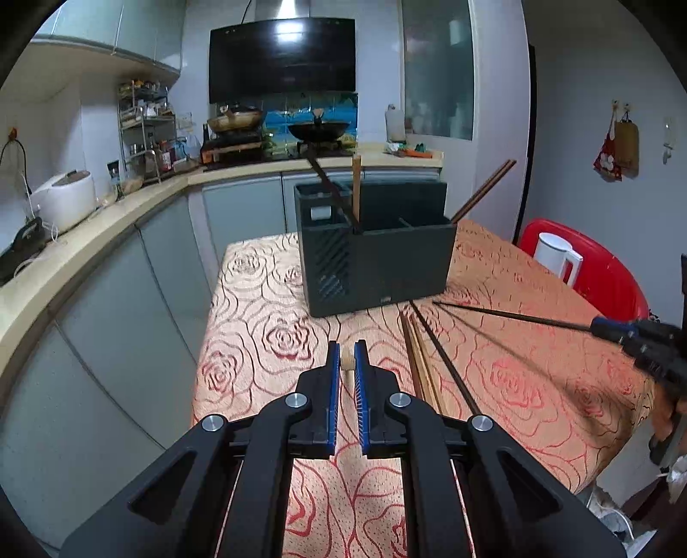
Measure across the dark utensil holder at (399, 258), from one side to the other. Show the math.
Actual size ≈ 16.2 cm
Opposite edges: (373, 183), (383, 304)
Size in the image = √((383 - 373)² + (304 - 183)²) = 121 px
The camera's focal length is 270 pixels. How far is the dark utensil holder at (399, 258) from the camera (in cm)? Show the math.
Distance = focal length × actual size / size in the image = 270 × 16.2 / 121 = 36.1 cm
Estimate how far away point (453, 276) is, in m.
0.432
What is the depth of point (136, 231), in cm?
60.2
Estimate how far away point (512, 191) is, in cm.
96.2
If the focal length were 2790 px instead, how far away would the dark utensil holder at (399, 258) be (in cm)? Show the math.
Distance = focal length × actual size / size in the image = 2790 × 16.2 / 121 = 373.5 cm
